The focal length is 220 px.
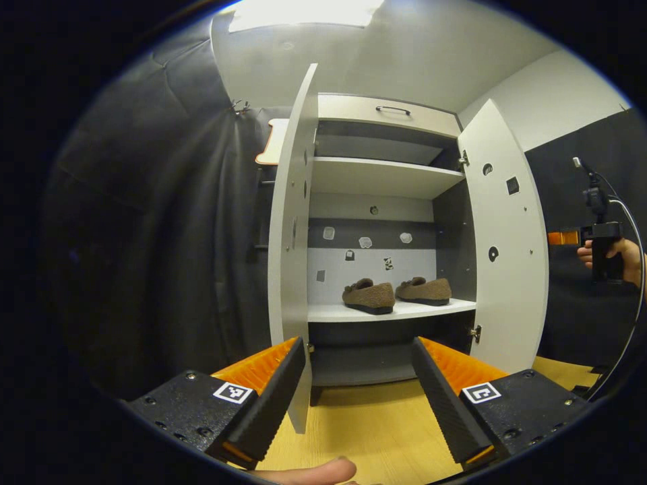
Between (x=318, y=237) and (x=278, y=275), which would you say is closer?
(x=278, y=275)

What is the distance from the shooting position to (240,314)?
775 millimetres

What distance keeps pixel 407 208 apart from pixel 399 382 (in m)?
0.710

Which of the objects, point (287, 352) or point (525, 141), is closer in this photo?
point (287, 352)

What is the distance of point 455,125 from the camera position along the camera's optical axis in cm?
53.3

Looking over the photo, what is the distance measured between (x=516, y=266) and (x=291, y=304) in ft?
1.466

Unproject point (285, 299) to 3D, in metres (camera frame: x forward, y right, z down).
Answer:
(0.246, -0.047, 0.076)

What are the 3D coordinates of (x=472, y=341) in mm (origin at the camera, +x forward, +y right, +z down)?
(428, 395, 312)

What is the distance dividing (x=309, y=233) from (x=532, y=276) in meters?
0.677

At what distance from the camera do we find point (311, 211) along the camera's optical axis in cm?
76.6

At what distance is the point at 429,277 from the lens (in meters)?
0.732

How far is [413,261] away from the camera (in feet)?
2.430

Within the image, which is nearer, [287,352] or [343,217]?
[287,352]

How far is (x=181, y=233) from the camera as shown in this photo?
0.614m

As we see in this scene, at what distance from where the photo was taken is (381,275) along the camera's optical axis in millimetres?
737

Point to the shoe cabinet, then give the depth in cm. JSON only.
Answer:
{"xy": [386, 115], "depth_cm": 54.4}

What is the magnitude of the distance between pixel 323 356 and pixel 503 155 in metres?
0.792

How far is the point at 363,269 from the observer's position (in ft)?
2.430
